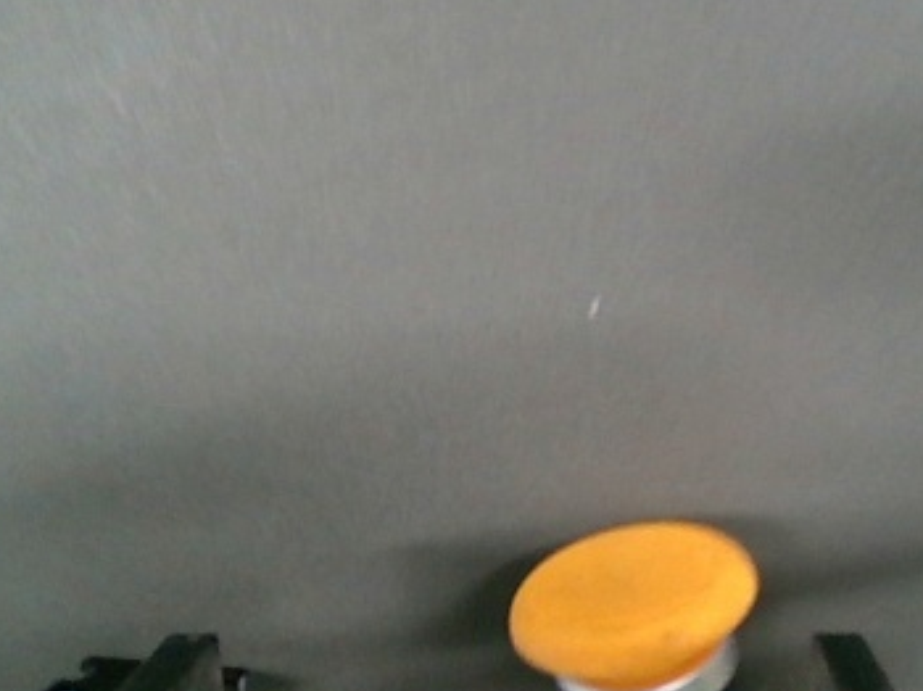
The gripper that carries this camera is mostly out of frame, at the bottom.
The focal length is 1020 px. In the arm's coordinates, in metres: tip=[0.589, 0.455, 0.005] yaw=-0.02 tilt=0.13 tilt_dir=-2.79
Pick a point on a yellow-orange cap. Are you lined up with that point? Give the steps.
Yellow-orange cap: at (628, 605)
Where the gripper would land: (520, 613)
Error right in the picture ≈ 0.021 m
Error up in the picture ≈ 0.011 m
Picture right, in the arm's axes = (cos(yaw), sin(yaw)) = (cos(-0.02), sin(-0.02)) = (1.000, -0.020)
Picture up, in the arm's axes = (-sin(yaw), cos(yaw)) = (0.020, 1.000)
Move = error right × picture right + error up × picture up = 0.021 × (1.000, -0.020) + 0.011 × (0.020, 1.000) = (0.021, 0.011) m
Goal = tip + move = (0.589, 0.455) + (0.021, 0.011) = (0.610, 0.466) m
Distance to move = √(0.021² + 0.011²) = 0.024 m
Lined up (within 0.02 m)? 0.024 ≥ 0.02, so no
